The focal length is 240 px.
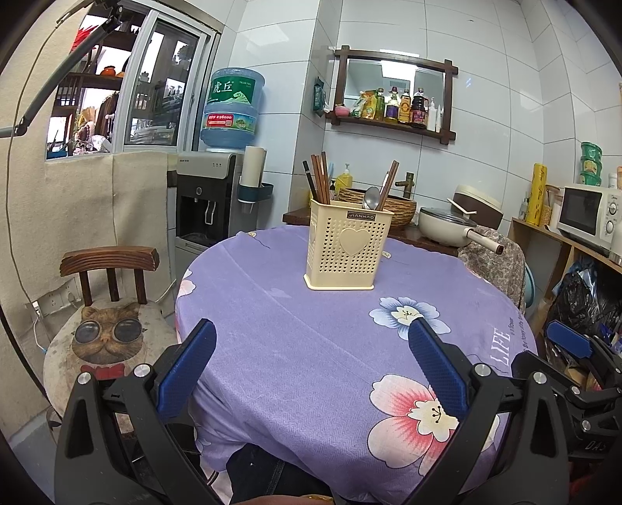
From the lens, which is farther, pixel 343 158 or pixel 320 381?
pixel 343 158

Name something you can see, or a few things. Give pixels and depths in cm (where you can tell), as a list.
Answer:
- metal spoon [371,198]: 45.5 cm
- water dispenser [210,194]
- round table [311,350]: 27.5 cm
- cream perforated utensil holder [348,245]: 40.9 cm
- cat cushion [109,334]

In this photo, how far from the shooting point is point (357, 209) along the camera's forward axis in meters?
0.388

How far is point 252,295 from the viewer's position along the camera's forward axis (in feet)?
1.240

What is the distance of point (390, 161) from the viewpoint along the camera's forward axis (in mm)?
1283

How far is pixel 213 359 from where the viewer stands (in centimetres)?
23.2

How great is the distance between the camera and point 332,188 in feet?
4.275

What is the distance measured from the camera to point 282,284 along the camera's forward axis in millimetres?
427

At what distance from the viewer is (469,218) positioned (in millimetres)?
900

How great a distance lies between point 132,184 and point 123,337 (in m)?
0.709

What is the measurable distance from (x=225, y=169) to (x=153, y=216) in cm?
40.7

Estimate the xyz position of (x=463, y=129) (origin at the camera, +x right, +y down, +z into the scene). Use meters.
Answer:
(0.910, -0.726, 1.072)

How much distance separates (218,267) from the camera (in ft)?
1.474

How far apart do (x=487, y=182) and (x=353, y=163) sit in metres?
0.851

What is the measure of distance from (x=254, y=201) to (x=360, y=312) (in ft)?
2.401

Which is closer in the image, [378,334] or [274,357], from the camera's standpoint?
[274,357]

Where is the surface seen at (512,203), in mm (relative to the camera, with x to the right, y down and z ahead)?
(1261, -296, 1078)
